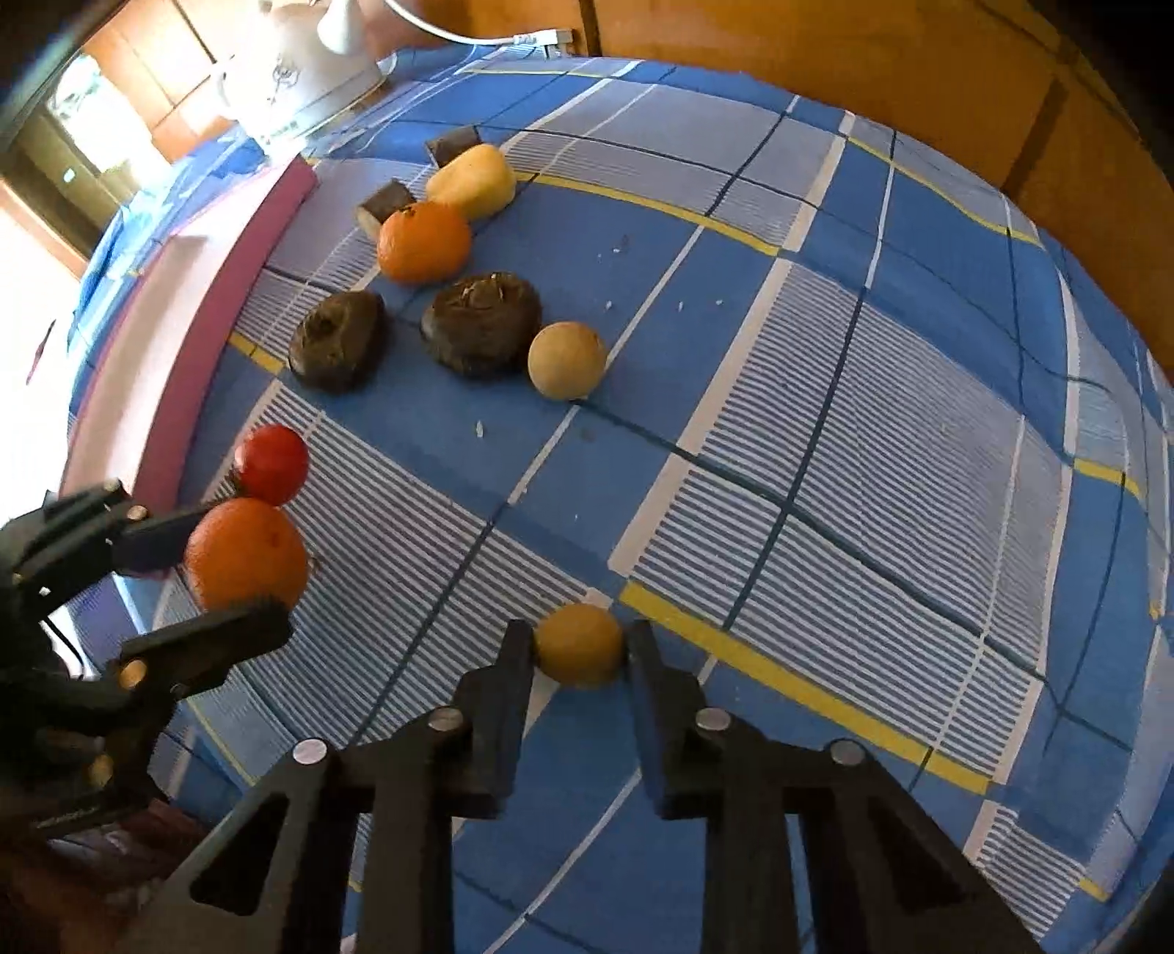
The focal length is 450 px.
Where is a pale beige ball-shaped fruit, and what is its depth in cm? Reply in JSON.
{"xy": [567, 360], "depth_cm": 13.5}
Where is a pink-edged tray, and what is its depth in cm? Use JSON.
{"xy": [243, 272], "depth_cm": 18.6}
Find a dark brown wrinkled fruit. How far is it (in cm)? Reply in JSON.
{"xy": [481, 323], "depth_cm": 14.1}
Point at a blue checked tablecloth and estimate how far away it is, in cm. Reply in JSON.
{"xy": [844, 412], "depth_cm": 13.9}
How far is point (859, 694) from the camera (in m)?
0.113
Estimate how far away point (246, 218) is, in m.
0.177
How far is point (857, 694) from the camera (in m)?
0.113
